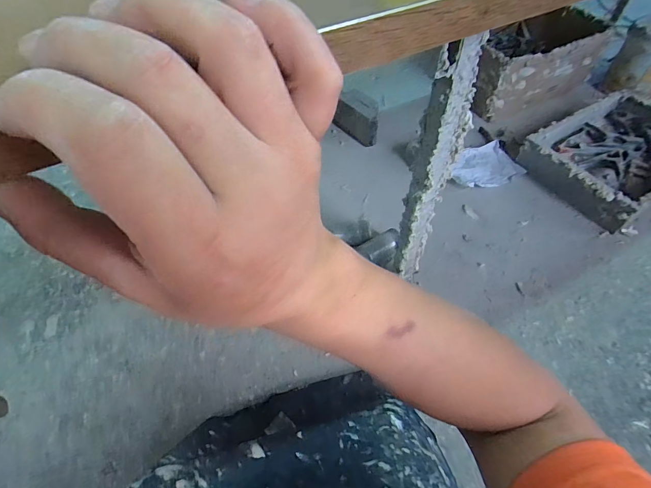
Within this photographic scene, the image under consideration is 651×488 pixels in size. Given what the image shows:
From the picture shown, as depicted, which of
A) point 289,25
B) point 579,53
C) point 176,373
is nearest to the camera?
point 289,25

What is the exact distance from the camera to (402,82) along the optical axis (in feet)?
5.327

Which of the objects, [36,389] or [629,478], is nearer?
[629,478]

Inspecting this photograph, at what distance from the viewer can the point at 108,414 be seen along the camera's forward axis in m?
0.881

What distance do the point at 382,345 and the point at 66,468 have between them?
98.3 cm

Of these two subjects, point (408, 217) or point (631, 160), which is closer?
point (408, 217)

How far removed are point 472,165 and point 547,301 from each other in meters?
0.584

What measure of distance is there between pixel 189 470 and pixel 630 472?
1.986 ft

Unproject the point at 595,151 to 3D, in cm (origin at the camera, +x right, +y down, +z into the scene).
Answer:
(104.2, -35.7, 141.7)

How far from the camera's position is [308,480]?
61.3 cm

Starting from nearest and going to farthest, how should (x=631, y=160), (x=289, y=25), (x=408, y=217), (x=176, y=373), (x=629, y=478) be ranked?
1. (x=289, y=25)
2. (x=629, y=478)
3. (x=408, y=217)
4. (x=176, y=373)
5. (x=631, y=160)

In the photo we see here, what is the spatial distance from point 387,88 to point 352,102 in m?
0.339

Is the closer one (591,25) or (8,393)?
(8,393)

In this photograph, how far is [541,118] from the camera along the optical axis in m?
1.654

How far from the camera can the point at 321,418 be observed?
774mm

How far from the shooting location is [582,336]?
3.309 ft

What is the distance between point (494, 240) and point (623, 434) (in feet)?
1.930

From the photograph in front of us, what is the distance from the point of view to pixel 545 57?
1437 millimetres

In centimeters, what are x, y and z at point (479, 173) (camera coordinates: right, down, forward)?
(57.7, -26.4, 137.2)

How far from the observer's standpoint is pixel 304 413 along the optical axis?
31.50 inches

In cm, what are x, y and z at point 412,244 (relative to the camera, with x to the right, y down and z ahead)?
(21.7, 0.1, 91.1)

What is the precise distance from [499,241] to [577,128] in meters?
0.620

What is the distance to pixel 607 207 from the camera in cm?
115.9
